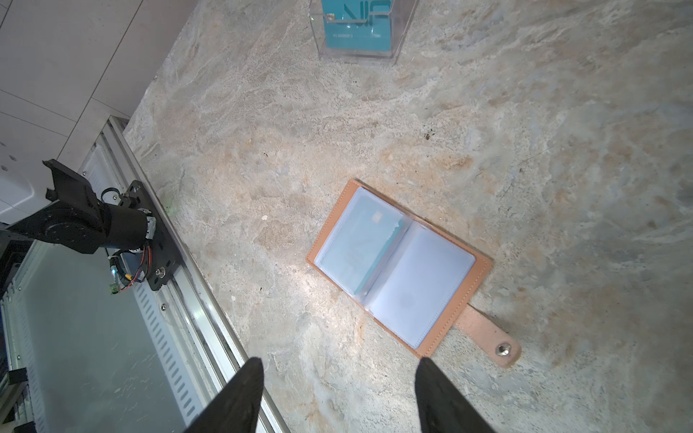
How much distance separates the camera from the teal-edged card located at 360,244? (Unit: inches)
10.1 in
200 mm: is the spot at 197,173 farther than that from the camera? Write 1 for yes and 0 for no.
1
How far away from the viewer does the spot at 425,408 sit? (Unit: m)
0.080 m
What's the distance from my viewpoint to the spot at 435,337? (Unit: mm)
222 mm
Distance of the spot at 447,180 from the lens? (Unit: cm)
24.0 cm
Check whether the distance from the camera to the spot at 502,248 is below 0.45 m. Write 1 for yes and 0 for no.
1
